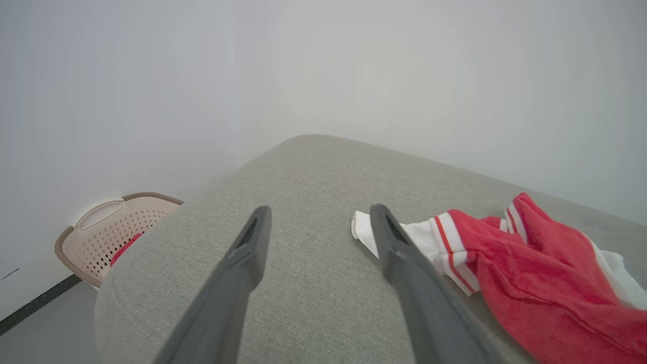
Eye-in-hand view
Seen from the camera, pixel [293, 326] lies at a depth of 212 millimetres.
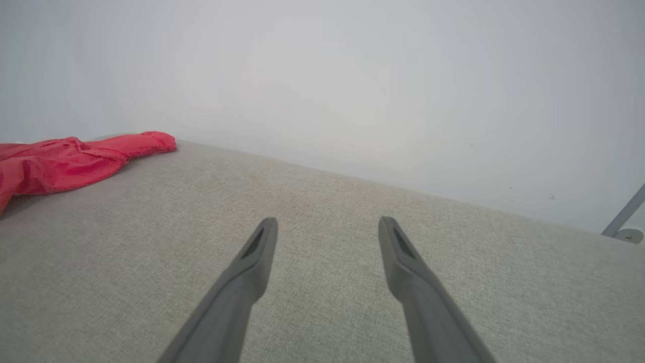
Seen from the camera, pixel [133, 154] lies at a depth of 378 millimetres.
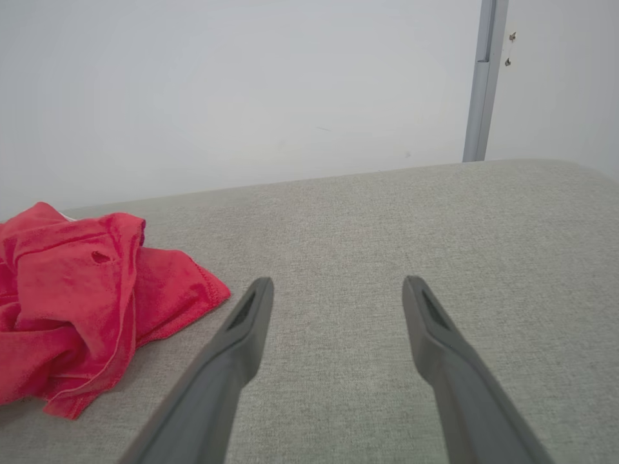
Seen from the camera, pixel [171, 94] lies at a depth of 530 millimetres.
